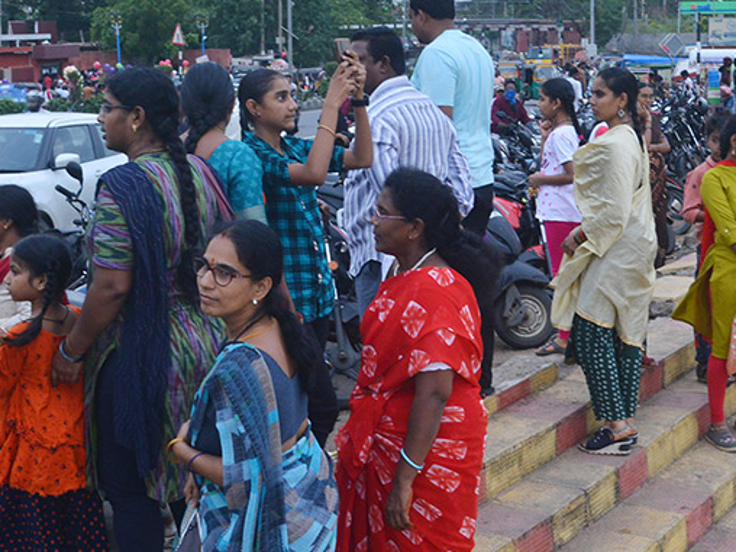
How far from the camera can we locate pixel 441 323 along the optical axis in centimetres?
307

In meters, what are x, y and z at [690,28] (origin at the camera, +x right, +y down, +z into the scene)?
(17.72, -13.61, 66.50)

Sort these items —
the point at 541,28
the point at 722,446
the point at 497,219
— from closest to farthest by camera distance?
the point at 722,446, the point at 497,219, the point at 541,28

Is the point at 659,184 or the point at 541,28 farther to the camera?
the point at 541,28

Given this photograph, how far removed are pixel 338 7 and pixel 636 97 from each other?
46.7 m

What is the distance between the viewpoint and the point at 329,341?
5.60 meters

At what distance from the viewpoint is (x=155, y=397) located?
336 centimetres

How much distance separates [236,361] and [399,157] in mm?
1939

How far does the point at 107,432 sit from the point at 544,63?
2813 cm

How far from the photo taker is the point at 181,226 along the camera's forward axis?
131 inches

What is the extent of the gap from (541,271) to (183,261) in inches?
134

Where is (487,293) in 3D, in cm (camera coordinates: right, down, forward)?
(41, 6, 415)

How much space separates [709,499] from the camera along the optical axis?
16.7 ft

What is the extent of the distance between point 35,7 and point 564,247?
65.0 m

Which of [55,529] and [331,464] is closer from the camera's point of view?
[331,464]

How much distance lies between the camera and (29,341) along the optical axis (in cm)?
364

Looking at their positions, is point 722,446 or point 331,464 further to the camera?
point 722,446

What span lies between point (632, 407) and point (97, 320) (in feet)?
8.67

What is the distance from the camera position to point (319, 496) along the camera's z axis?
2919mm

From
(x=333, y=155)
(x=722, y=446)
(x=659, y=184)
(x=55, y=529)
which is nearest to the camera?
(x=55, y=529)

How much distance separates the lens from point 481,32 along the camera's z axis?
186 ft

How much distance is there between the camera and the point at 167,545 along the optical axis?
4.02 meters

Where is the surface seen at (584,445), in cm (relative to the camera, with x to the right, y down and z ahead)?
(92, 72, 520)
